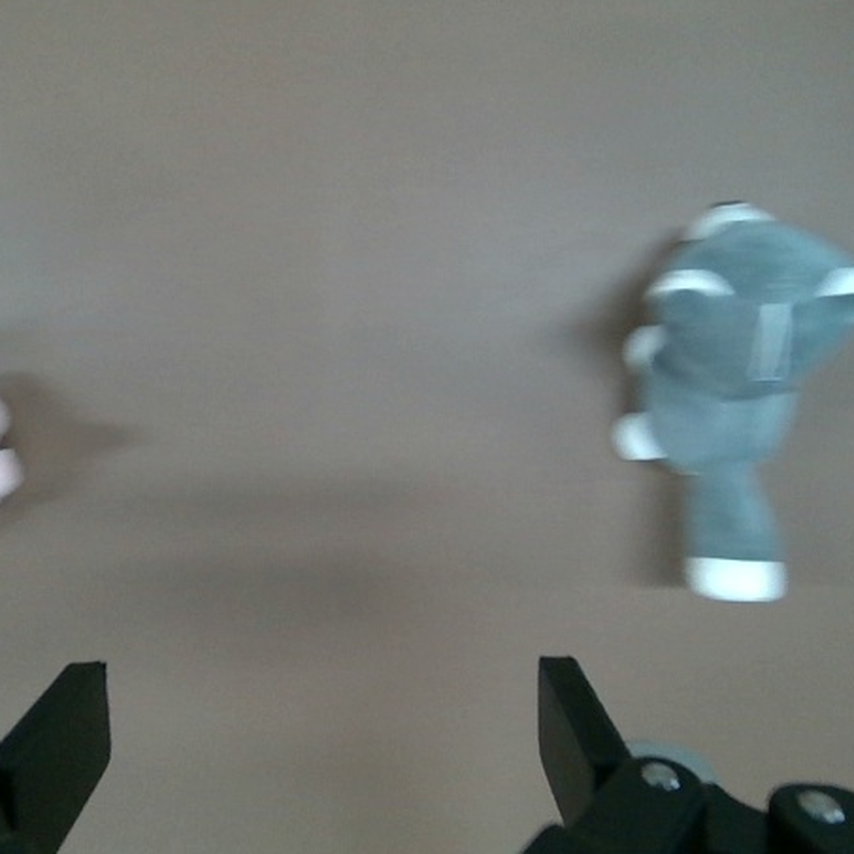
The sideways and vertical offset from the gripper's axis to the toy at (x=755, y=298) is 24.7 centimeters to the right and 9.1 centimeters up.
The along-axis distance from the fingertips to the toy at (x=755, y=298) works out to 28.8 centimeters.
